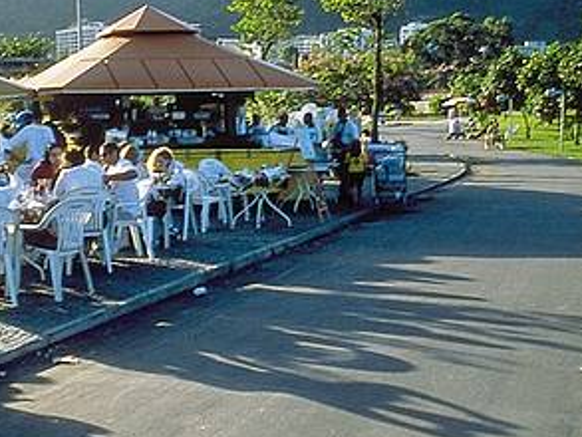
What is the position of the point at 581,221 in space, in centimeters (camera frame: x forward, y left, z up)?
(1789, -444, -3)

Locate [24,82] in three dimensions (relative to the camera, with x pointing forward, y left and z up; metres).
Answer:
(20.18, 4.82, 2.46)

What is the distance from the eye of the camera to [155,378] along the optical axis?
7.81 metres

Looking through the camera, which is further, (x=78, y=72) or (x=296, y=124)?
(x=296, y=124)

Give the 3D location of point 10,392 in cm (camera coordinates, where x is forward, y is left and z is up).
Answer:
(739, 184, -114)

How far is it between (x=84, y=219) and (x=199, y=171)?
226 inches

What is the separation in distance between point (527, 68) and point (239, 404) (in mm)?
46594

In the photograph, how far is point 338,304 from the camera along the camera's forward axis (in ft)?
34.7

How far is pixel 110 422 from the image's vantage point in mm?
6706

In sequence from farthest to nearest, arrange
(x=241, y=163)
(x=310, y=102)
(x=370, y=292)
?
(x=310, y=102)
(x=241, y=163)
(x=370, y=292)

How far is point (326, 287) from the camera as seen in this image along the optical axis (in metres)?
11.6

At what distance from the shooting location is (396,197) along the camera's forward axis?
19982 mm

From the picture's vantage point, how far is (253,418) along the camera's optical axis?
680cm

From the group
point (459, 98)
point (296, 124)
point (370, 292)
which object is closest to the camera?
point (370, 292)

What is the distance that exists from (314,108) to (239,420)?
26.7 meters

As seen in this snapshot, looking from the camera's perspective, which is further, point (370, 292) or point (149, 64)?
point (149, 64)

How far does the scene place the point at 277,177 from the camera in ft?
57.7

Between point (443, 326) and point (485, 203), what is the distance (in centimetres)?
1150

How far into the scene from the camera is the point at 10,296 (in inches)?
393

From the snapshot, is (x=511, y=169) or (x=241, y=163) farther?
(x=511, y=169)

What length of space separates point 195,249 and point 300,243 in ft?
5.59

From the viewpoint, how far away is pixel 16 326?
907 centimetres

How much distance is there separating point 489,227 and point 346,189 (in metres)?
3.29
